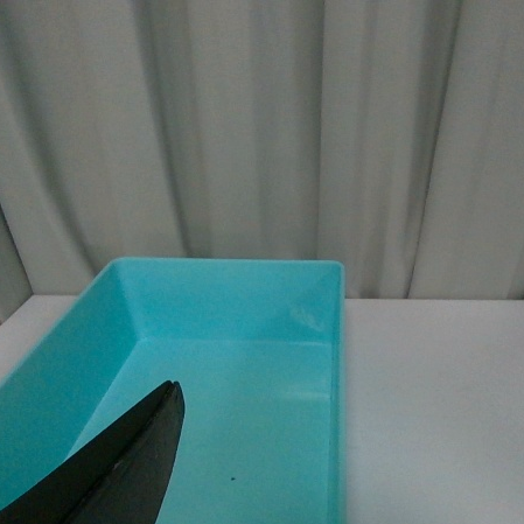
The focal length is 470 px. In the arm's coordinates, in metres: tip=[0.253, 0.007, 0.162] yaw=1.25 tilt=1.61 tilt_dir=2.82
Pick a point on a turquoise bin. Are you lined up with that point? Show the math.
Turquoise bin: pixel (287, 501)
Going straight down, the gripper lands: below the image
Error right in the image: about -0.029 m
Error up in the image: about 0.161 m
Image right, in the arm's axes = (cos(yaw), sin(yaw)) = (cos(1.25), sin(1.25)) = (0.315, 0.949)
Image up, in the arm's axes = (-sin(yaw), cos(yaw)) = (-0.949, 0.315)
Move = error right * image right + error up * image up = -0.029 * (0.315, 0.949) + 0.161 * (-0.949, 0.315) = (-0.162, 0.023) m
Goal = tip + move = (0.253, 0.007) + (-0.162, 0.023) = (0.091, 0.030) m
Length of the move = sqrt((-0.162)^2 + 0.023^2) = 0.164 m
Lined up (within 0.02 m)? 0.164 >= 0.02, so no
